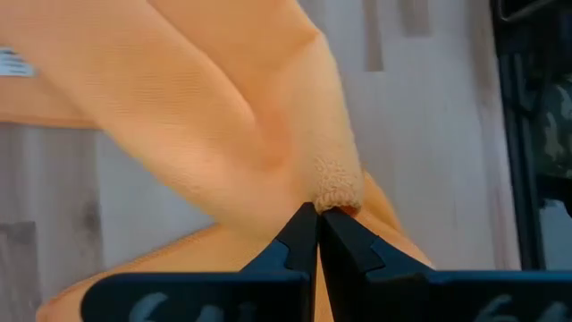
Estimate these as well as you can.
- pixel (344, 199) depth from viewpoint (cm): 10
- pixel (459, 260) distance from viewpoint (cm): 23
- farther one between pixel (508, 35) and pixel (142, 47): pixel (508, 35)
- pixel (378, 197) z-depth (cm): 21
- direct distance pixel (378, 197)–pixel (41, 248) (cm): 24
